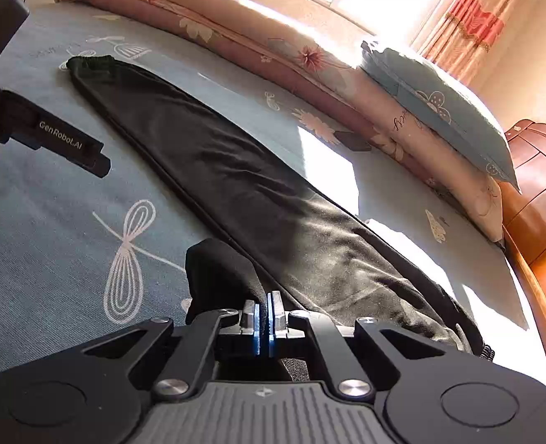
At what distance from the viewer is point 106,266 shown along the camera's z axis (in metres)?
0.228

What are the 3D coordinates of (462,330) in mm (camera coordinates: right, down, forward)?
(293, 165, 390)

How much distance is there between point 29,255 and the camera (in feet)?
0.635

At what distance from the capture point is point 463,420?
40 mm

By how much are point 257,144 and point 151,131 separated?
7.00 inches

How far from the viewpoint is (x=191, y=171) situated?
0.367 meters

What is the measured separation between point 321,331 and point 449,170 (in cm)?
98.4

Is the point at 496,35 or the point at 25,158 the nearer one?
the point at 25,158

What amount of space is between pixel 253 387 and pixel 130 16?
1.160m

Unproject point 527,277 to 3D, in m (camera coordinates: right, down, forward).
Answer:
(0.874, 0.185, 0.781)

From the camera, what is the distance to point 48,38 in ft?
1.522

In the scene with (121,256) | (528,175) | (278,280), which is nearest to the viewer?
(121,256)

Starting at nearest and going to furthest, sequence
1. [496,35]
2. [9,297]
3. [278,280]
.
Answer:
[9,297] < [278,280] < [496,35]

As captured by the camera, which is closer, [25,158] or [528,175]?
[25,158]

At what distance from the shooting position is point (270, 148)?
524 mm

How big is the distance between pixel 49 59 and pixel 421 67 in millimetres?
952

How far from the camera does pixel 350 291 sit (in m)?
0.361

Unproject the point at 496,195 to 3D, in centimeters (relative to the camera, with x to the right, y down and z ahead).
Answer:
(82.7, -10.0, 92.1)

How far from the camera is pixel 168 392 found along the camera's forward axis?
0.053 m

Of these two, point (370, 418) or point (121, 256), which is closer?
point (370, 418)

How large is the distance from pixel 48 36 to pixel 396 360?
816 millimetres

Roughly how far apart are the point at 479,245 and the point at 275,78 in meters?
0.810

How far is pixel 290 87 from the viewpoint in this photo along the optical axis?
87.5cm
